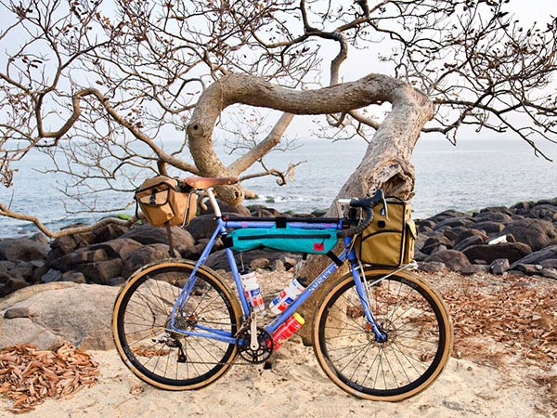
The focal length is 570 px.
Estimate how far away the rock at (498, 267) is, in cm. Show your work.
Endpoints: (489, 266), (509, 266)
Real size: about 28.2 cm
Size in the image = 509 - 489 = 20 px
Distance from the camera = focal length * real size / size in the image = 570 * 28.2 / 20 = 803.7 cm
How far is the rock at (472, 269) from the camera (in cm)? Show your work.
Endpoints: (460, 271), (488, 267)
Real size: about 39.9 cm
Size in the image = sqrt((488 - 460)^2 + (271 - 267)^2) = 28 px
Distance from the camera = focal length * real size / size in the image = 570 * 39.9 / 28 = 812.2 cm
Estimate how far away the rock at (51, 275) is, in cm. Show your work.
Endpoints: (40, 277), (62, 273)
Real size: about 38.1 cm
Size in the image = sqrt((62 - 40)^2 + (277 - 273)^2) = 22 px
Distance from the camera = focal length * real size / size in the image = 570 * 38.1 / 22 = 987.1 cm
